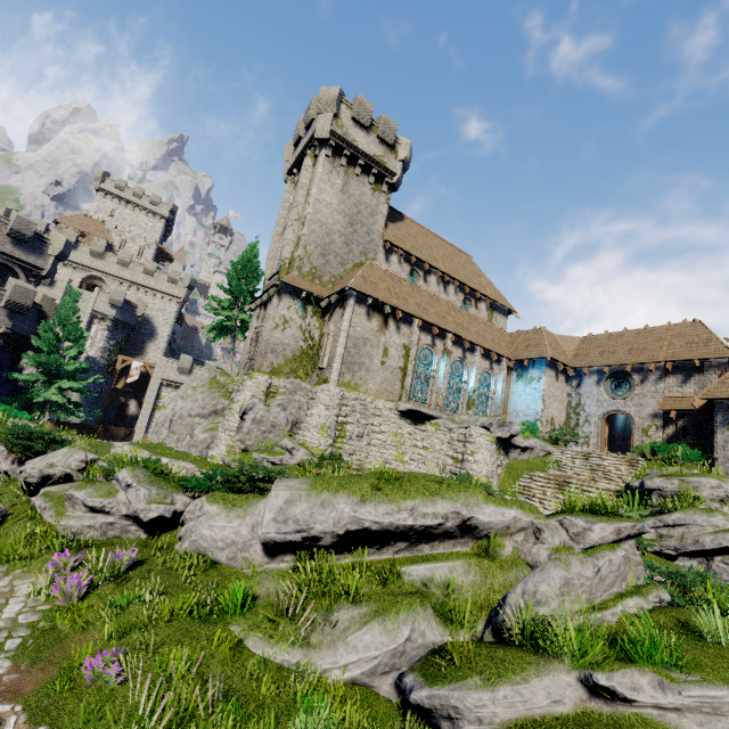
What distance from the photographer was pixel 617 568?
707 cm

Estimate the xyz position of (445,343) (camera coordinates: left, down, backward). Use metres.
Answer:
(-5.56, -1.44, -24.91)

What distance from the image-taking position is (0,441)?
13234 mm

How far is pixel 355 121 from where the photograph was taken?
25422 millimetres

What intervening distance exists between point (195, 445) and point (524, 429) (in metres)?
20.9

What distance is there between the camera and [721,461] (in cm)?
1731

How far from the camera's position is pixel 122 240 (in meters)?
59.0

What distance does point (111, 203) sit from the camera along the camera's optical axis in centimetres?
5859

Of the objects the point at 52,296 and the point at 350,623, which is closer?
the point at 350,623

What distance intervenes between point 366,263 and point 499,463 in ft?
47.5

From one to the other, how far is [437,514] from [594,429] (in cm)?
2135

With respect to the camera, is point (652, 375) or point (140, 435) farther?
point (140, 435)

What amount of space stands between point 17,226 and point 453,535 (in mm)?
37923

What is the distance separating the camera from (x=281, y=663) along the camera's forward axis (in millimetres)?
6895

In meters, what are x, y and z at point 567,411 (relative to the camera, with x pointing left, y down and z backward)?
(-15.08, 3.51, -27.03)

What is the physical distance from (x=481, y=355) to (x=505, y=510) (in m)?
18.4

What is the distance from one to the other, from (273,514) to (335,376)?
11.5 meters

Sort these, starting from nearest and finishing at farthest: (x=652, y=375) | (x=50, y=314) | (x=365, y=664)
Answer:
(x=365, y=664) < (x=652, y=375) < (x=50, y=314)

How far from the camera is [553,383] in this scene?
87.2ft

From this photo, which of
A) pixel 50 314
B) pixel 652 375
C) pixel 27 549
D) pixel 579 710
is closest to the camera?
pixel 579 710

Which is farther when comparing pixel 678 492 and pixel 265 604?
pixel 678 492

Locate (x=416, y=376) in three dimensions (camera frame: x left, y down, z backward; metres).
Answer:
(-3.37, 0.78, -23.69)

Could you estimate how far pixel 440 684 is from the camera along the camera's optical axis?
5.52m
